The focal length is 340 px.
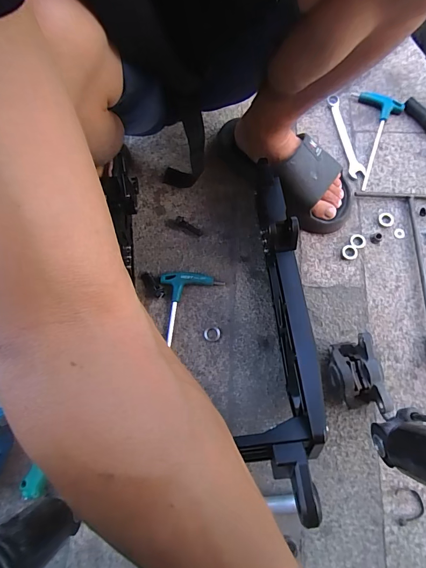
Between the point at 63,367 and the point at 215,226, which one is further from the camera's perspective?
the point at 215,226

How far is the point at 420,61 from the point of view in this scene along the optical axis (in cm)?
62.7

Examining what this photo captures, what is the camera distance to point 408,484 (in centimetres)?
44.2

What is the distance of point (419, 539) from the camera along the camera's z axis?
0.429 m

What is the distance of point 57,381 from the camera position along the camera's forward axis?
14.8cm

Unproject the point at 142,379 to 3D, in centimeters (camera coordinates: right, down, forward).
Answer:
(-3.5, 4.7, 16.7)

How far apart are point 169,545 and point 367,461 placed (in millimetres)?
393

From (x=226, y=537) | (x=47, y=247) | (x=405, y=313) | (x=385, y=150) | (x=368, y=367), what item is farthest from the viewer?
(x=385, y=150)

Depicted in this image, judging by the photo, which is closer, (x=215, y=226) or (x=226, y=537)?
(x=226, y=537)

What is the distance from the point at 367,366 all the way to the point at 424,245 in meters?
0.240

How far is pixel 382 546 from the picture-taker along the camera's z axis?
42.9 centimetres

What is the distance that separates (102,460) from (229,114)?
0.617 meters

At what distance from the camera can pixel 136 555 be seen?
0.156 m

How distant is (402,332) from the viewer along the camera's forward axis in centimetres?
50.5

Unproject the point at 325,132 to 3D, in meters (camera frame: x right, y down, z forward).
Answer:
(0.199, -0.268, 0.603)

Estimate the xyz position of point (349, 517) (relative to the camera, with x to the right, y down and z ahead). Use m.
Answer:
(0.176, 0.302, 0.440)

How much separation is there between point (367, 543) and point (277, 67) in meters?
0.571

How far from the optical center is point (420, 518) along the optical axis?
17.08 inches

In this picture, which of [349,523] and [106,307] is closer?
[106,307]

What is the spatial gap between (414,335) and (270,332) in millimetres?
211

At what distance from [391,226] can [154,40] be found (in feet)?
1.506

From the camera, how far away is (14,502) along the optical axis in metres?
0.452

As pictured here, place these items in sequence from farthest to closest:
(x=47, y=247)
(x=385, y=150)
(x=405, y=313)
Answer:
(x=385, y=150), (x=405, y=313), (x=47, y=247)
